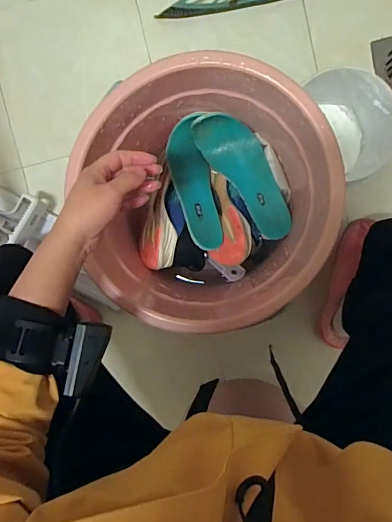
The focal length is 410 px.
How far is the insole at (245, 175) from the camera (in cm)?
63.5
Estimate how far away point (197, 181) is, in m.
0.609
